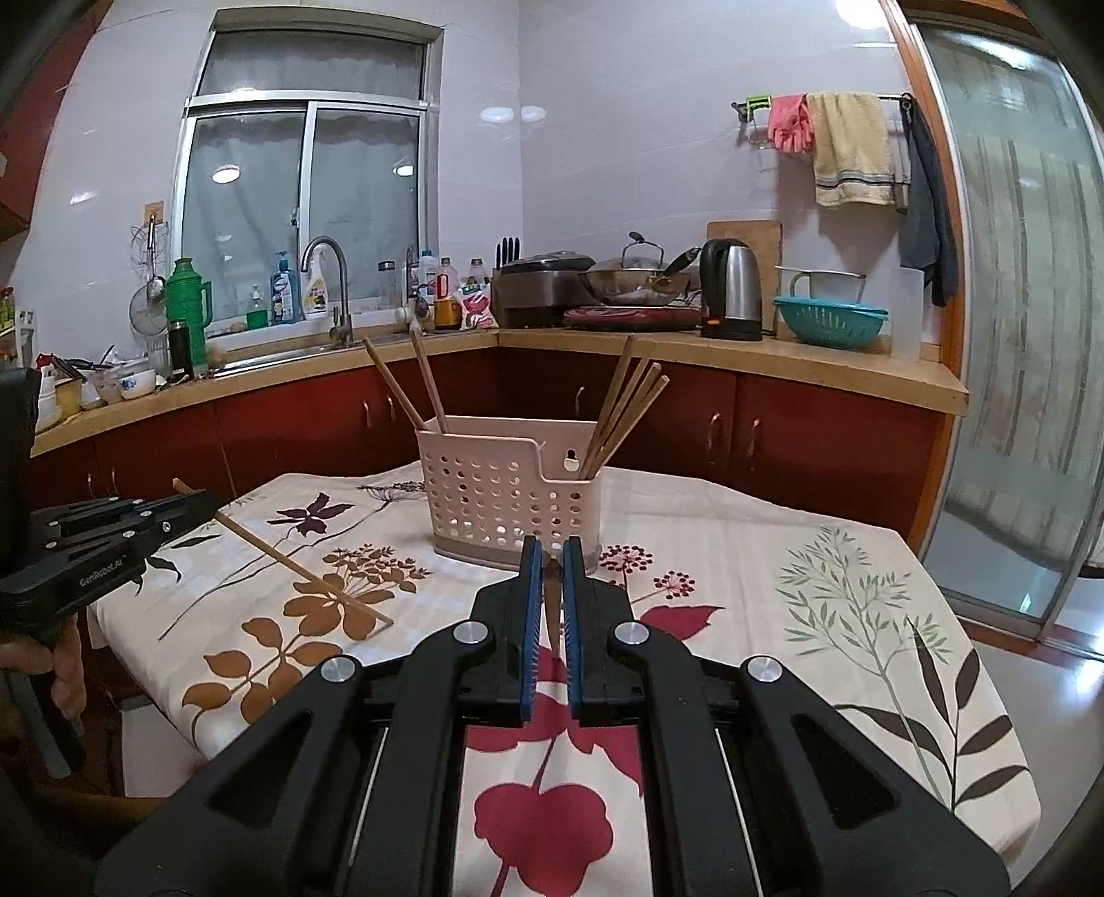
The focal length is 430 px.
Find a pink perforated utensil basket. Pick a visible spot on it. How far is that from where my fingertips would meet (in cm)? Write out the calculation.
Where the fingertips would meet: pixel (557, 562), depth ≈ 12.9 cm
Pink perforated utensil basket: pixel (500, 484), depth ≈ 40.2 cm
Forward = object depth - fingertip depth = 40.2 - 12.9 = 27.3 cm
Right of the fingertips ≈ -5.1 cm
Down from the fingertips ≈ 0.1 cm
Distance = sqrt(forward^2 + right^2 + down^2) = sqrt(27.3^2 + (-5.1)^2 + 0.1^2) = 27.8 cm
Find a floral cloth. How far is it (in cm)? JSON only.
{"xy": [216, 631], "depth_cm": 29.5}
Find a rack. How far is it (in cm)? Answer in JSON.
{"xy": [753, 104], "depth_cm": 84.8}
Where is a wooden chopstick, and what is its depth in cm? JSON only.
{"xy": [381, 366], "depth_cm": 37.9}
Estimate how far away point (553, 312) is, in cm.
124.2
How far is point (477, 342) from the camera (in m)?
1.145
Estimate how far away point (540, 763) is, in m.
0.217
